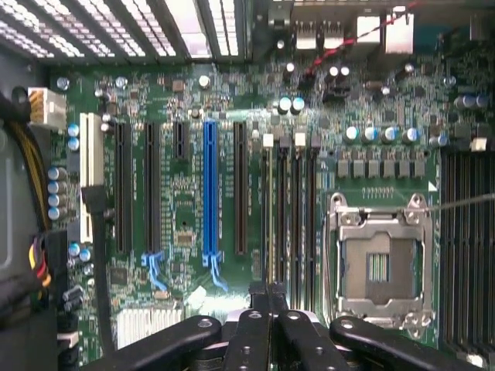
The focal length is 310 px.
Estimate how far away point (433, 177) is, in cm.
21.4
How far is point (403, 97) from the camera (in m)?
0.214
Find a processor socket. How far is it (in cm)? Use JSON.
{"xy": [380, 246], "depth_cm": 21.2}
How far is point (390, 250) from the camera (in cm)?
21.3
